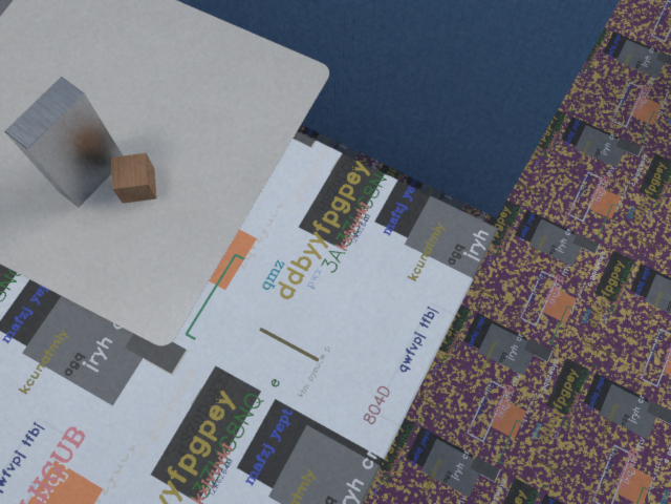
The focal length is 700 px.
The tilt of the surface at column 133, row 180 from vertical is 89 deg.
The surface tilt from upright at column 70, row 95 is 90 deg.
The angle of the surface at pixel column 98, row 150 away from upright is 0 deg.
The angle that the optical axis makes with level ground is 71 deg.
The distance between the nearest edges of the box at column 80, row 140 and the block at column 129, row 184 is 0.7 cm.
